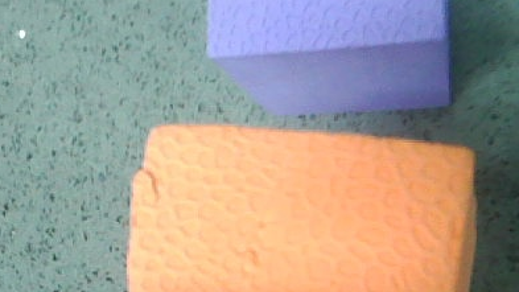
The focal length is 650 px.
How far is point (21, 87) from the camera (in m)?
0.254
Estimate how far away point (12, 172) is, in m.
0.250
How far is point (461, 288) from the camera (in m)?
0.106
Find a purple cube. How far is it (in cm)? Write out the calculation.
Pixel: (328, 5)
Edges: (209, 14), (447, 14)
Size in pixels = 447 - 209 = 238 px
True size ≈ 6.0 cm
Distance = focal length · true size / size in pixels = 650 · 6.0 / 238 = 16.4 cm
